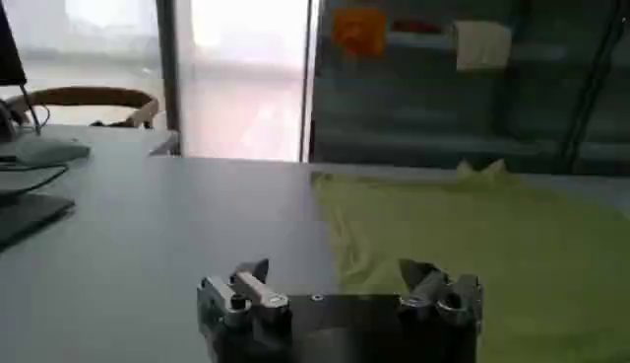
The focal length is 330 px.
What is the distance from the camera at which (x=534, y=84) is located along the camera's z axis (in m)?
1.504

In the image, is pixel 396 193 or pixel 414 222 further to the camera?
pixel 396 193

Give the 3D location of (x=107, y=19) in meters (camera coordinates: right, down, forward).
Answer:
(-1.019, -0.812, 1.575)

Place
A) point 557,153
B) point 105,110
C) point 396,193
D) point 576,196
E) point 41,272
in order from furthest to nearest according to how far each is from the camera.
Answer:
1. point 105,110
2. point 557,153
3. point 576,196
4. point 396,193
5. point 41,272

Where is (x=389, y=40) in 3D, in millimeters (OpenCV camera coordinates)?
(254, -500, 1121)

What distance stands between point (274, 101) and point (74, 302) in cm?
153.0

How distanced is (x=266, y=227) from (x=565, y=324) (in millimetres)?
329

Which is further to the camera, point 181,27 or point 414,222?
point 181,27

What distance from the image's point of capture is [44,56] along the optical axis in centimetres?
162.3

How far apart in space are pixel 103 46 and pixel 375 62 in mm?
1354

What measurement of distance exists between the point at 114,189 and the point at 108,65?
1522 mm

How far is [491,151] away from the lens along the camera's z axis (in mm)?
1272

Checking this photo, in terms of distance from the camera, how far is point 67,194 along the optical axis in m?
0.461

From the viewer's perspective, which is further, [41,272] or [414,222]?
[414,222]

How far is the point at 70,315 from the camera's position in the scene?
10.43 inches

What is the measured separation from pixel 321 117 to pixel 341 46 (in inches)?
15.07

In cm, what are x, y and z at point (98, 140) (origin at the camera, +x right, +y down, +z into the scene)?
(-47.8, -9.9, 71.0)

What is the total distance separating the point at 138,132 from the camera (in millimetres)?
794

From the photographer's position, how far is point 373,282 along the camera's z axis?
1.083 feet

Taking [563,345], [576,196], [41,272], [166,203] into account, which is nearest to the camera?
[563,345]

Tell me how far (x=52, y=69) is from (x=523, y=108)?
2.352m

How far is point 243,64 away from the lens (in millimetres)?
1644

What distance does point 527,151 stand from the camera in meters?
1.290
